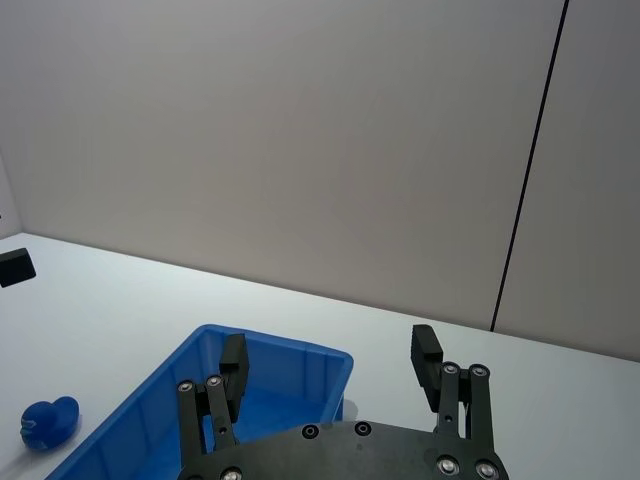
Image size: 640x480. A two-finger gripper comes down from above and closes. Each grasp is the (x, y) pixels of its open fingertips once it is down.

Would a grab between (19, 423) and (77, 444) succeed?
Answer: Yes

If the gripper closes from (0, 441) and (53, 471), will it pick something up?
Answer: No

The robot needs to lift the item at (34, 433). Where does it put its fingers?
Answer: [[14, 429], [92, 426]]

